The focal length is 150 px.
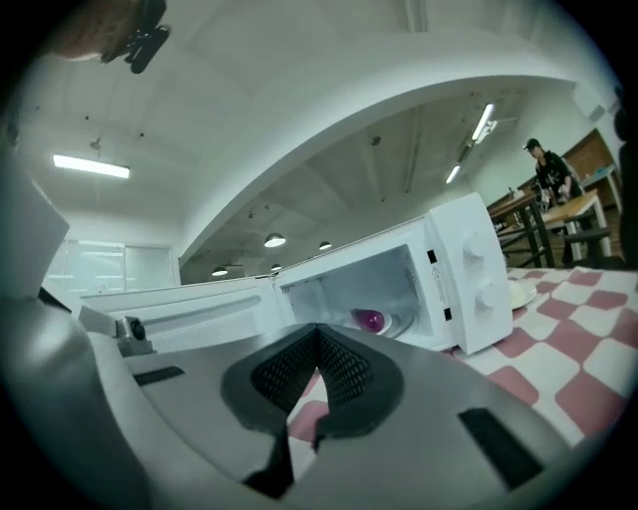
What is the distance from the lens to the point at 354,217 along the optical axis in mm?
5112

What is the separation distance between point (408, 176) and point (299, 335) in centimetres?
519.9

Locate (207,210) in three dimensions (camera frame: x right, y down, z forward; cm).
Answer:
(-158.4, -59.1, 181.1)

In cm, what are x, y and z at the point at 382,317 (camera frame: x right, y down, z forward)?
(13.4, 13.9, 29.4)

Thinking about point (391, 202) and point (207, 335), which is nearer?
point (207, 335)

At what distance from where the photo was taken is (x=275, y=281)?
0.335 meters

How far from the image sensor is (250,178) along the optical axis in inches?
57.22

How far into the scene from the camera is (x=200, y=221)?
189.2 cm

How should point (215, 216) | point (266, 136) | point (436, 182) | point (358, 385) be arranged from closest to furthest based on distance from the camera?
point (358, 385), point (266, 136), point (215, 216), point (436, 182)

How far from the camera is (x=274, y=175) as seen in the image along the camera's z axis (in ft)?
4.890

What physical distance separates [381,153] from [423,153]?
128.6 cm

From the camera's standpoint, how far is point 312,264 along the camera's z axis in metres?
0.301

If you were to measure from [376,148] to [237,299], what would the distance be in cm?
345.3

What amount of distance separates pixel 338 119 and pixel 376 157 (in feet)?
7.586

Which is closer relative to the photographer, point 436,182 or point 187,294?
point 187,294

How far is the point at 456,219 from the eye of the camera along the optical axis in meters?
0.176

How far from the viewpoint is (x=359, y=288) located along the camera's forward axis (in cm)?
52.0

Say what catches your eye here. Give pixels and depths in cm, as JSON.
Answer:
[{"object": "eggplant", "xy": [370, 320], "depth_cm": 29.7}]
